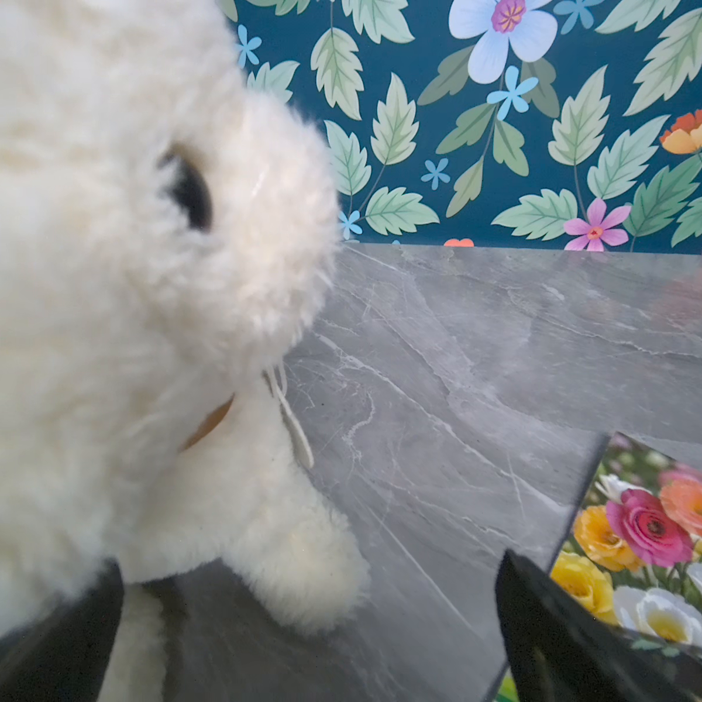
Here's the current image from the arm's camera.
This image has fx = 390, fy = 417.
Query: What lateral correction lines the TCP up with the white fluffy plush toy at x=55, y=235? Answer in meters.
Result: 0.039m left
